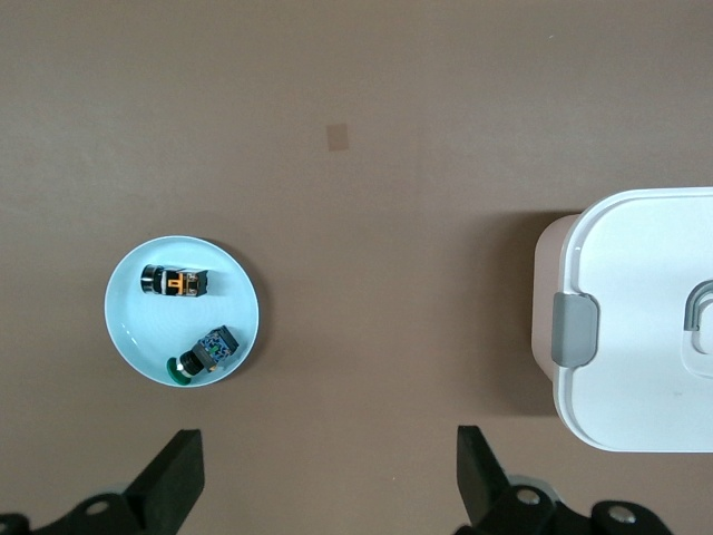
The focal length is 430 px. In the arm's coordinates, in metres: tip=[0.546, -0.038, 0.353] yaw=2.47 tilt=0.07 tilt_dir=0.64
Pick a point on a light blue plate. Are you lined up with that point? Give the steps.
Light blue plate: pixel (152, 328)
Where the gripper would land: (356, 277)
Offset right in the image ≈ -0.257 m
Offset up in the image ≈ -0.060 m
Image right, in the arm's axes = (cos(yaw), sin(yaw)) = (cos(2.47), sin(2.47)) = (-0.783, 0.622)
Image up, in the arm's axes = (-sin(yaw), cos(yaw)) = (-0.622, -0.783)
Move = offset right × image right + offset up × image up = -0.257 × (-0.783, 0.622) + (-0.060) × (-0.622, -0.783) = (0.239, -0.113) m
New position = tip + move = (0.546, -0.038) + (0.239, -0.113) = (0.785, -0.151) m
Length of the move = √(0.239² + (-0.113)²) = 0.264 m
Lined up (within 0.02 m)? 0.264 ≥ 0.02, so no
